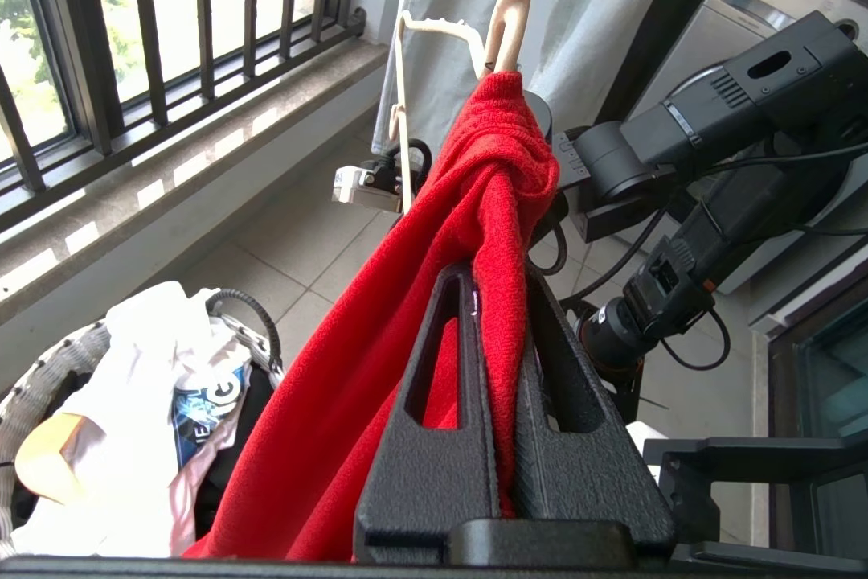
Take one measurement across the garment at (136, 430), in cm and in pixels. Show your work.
Real span: about 19.2 cm
Endpoints: (63, 403), (212, 459)
Span in pixels = sqrt((212 - 63)^2 + (459 - 403)^2) = 159 px
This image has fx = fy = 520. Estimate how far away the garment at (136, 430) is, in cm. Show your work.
Depth = focal length * real span / span in pixels = 520 * 19.2 / 159 = 62.8 cm
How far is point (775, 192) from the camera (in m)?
0.43
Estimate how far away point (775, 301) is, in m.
1.57
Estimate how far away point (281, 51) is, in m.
1.24
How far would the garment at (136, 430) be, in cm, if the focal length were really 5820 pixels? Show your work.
Depth = focal length * real span / span in pixels = 5820 * 19.2 / 159 = 702.8 cm
